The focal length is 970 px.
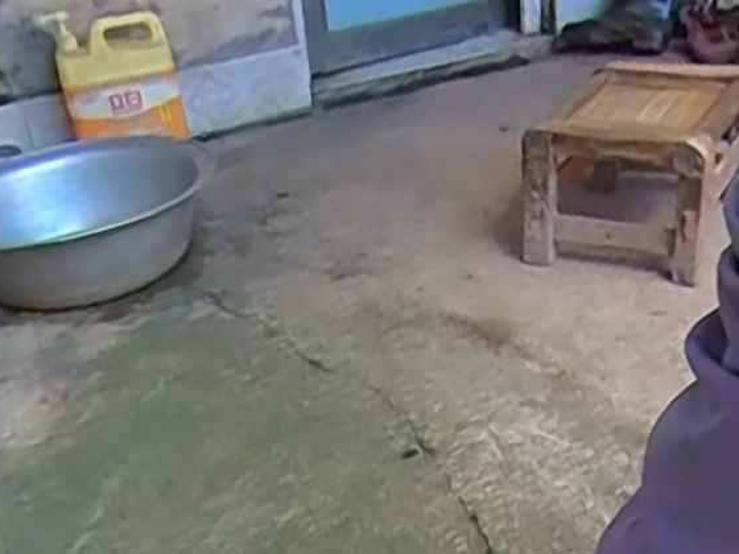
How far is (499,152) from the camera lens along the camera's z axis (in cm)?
162.5

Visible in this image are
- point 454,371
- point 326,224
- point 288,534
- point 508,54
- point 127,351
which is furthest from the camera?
point 508,54

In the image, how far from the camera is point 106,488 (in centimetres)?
95.4

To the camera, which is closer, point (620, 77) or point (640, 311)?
point (640, 311)

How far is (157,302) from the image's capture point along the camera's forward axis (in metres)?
1.292

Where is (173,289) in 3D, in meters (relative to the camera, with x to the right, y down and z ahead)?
(-0.264, 0.017, 1.322)

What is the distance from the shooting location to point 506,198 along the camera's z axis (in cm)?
146.8

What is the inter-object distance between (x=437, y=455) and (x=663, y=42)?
1.475 metres

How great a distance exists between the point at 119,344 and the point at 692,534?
96.9 centimetres

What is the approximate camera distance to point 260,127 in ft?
6.115

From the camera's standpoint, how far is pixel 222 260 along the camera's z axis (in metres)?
1.391

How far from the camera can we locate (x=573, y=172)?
1341mm

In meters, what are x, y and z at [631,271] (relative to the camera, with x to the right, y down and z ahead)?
(0.339, -0.008, 1.242)

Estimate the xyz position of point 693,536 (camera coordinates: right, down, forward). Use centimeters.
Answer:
(11.1, 8.9, 32.9)

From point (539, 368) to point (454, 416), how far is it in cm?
12.7

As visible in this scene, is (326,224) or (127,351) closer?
(127,351)

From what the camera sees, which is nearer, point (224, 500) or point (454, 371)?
point (224, 500)

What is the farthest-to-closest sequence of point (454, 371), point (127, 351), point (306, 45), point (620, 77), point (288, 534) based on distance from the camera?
point (306, 45) → point (620, 77) → point (127, 351) → point (454, 371) → point (288, 534)

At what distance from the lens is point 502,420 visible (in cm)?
97.8

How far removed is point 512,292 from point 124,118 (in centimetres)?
81.1

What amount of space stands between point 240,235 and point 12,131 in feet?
1.823

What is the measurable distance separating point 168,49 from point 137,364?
2.501 feet

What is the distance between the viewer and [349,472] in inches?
36.70
